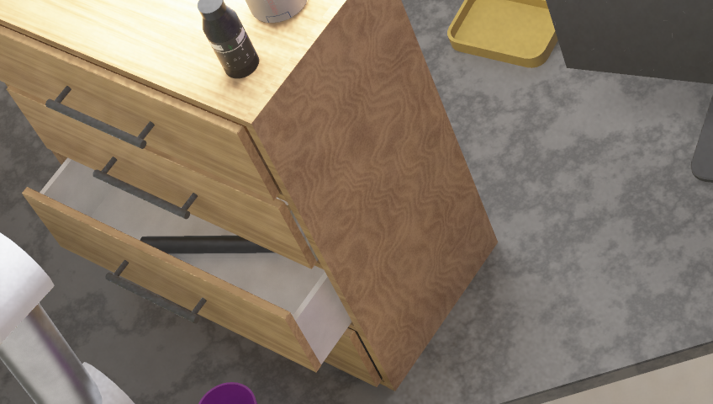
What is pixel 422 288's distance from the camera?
8.509 feet

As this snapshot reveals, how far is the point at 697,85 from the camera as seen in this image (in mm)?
2785

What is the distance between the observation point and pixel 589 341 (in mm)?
2590

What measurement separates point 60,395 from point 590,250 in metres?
0.765

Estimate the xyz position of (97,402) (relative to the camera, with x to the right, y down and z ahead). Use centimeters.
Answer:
(-34.8, 26.9, 255.2)

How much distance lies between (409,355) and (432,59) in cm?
54.6

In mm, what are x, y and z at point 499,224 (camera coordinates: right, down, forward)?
(207, 32, 2743)

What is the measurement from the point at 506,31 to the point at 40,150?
0.778 metres

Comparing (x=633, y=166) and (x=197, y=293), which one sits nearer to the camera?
(x=197, y=293)

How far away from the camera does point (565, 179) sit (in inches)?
108.48

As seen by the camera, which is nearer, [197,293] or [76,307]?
[197,293]

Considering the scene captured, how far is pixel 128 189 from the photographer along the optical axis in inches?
96.54

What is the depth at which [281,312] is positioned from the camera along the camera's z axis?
7.822 feet

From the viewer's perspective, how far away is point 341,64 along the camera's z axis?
225.0 centimetres

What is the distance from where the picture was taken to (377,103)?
2.342 m

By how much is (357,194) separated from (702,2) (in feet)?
1.724

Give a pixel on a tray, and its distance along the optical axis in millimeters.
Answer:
[504,31], 2944 millimeters

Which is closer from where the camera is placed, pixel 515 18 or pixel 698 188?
pixel 698 188
